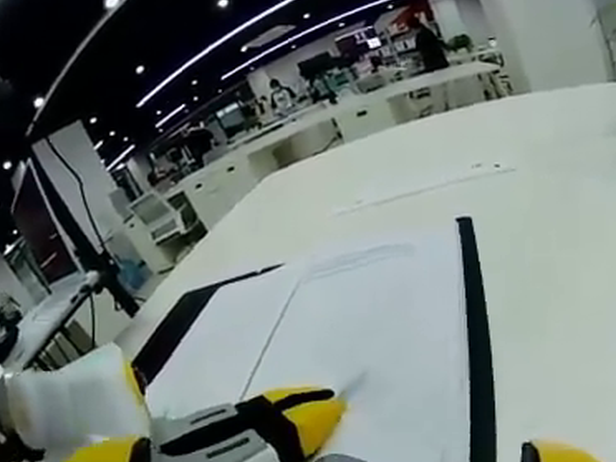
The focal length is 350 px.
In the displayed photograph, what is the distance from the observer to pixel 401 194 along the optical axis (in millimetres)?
524

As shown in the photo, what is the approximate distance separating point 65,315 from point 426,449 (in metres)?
0.578

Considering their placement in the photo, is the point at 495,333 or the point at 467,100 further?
the point at 467,100

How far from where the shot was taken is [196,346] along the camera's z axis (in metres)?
0.402

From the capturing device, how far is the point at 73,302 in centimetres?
48.9

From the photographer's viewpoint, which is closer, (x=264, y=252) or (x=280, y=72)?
(x=264, y=252)

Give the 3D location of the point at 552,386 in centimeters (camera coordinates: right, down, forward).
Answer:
(14.7, 8.7, 15.7)

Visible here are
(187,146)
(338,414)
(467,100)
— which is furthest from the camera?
(187,146)

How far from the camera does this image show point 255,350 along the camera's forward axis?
1.071 ft

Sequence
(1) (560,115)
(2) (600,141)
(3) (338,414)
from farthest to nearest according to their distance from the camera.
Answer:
(1) (560,115), (2) (600,141), (3) (338,414)

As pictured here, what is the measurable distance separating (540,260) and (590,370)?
12.5 cm

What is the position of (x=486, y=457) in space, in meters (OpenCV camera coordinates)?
(0.096, 0.118, 0.140)

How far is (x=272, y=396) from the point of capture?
218 mm

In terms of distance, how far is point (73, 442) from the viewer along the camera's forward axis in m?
0.115

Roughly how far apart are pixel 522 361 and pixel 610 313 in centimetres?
8.0

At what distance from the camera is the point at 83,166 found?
4.194 m

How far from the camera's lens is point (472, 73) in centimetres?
207.1

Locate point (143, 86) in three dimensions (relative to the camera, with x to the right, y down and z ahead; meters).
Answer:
(-2.805, -2.591, 5.204)

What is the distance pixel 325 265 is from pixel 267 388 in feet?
0.565

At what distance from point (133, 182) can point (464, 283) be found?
6.172 m

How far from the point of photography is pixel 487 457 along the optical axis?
0.459 ft

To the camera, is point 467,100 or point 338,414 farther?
point 467,100

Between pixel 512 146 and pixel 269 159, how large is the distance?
2.631 metres
